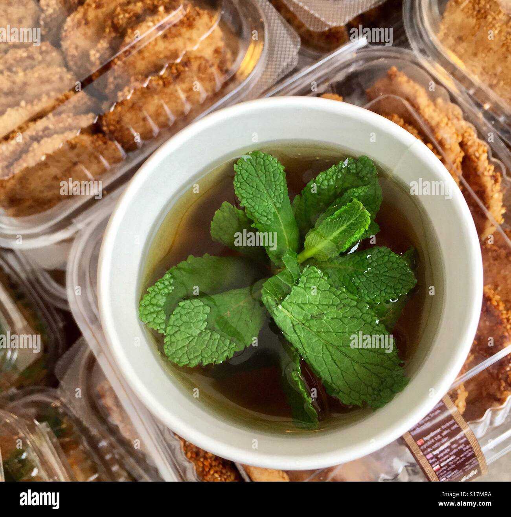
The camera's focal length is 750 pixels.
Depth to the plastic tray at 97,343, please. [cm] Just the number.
24.9
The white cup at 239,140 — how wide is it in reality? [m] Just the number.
0.090
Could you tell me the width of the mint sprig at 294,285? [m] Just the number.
0.063
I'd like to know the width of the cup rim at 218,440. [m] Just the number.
0.091
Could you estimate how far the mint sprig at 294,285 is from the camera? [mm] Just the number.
184
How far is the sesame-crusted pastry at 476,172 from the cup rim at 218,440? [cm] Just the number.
12.4
